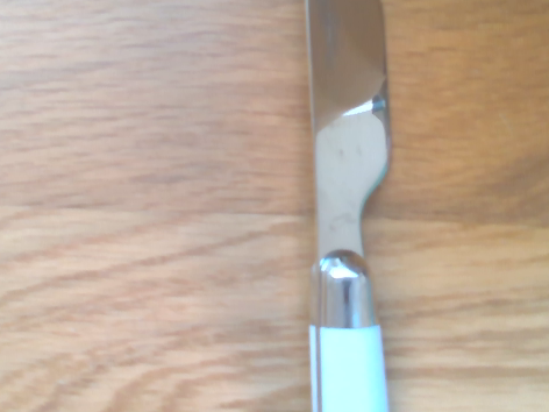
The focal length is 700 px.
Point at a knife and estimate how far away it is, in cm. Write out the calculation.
Position in the image: (343, 1)
Edges: (315, 133), (389, 131)
Span in the image = √((389 − 315)² + (133 − 131)²) = 74 px
Real span ≈ 1.7 cm
Distance from the camera = focal length × real span / span in the image = 700 × 1.7 / 74 = 16.1 cm
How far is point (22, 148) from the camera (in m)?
0.158
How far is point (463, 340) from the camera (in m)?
0.158
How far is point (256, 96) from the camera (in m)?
0.161
